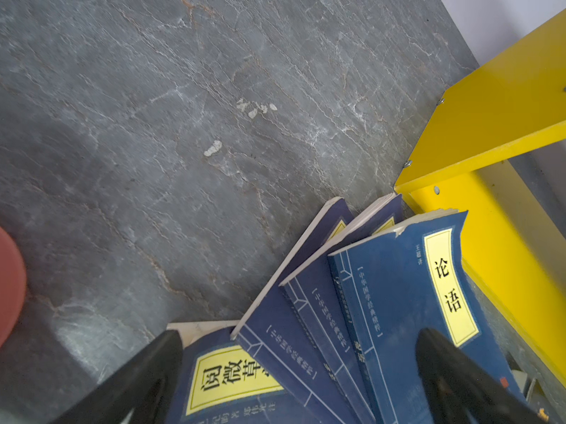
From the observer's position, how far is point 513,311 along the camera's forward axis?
11.21 inches

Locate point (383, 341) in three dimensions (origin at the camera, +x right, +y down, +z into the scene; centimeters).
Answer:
(7.3, 8.7, 16.9)

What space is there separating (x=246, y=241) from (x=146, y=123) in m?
0.11

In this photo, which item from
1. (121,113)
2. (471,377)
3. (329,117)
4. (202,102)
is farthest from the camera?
(329,117)

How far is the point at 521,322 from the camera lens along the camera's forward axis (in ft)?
0.94

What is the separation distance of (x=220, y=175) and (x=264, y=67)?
11.0 centimetres

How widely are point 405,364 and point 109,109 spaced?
26.9 centimetres

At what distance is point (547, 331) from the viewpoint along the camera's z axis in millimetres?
306

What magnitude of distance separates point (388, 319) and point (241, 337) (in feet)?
0.35

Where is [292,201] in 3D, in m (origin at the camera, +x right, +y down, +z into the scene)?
(0.009, -0.009, 0.207)

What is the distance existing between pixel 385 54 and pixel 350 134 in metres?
0.14

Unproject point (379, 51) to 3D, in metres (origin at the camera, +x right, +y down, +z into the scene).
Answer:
(0.122, -0.190, 0.293)

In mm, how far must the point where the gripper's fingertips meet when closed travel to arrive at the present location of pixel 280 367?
75

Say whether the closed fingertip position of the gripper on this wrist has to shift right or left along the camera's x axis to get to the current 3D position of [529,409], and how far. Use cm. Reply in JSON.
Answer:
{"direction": "right", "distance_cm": 5.6}

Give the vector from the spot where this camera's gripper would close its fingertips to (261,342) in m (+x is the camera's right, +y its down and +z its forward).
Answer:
(-0.017, 0.028, 0.058)

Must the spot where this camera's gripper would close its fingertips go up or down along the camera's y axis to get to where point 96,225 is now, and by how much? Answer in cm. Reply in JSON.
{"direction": "up", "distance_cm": 4.2}

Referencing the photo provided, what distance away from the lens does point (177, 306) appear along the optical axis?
0.529 ft

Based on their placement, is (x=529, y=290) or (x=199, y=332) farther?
(x=529, y=290)

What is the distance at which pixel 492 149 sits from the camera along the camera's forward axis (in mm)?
172

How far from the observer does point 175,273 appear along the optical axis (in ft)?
0.54

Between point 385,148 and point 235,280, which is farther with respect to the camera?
point 385,148

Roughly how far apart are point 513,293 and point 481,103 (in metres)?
0.23

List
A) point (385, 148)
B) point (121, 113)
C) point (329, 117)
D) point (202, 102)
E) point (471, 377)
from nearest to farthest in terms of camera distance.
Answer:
1. point (471, 377)
2. point (121, 113)
3. point (202, 102)
4. point (329, 117)
5. point (385, 148)

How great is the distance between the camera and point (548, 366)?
0.30m

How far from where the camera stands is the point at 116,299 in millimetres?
150

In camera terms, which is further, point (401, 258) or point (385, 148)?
point (385, 148)

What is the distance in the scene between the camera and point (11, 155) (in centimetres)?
14.5
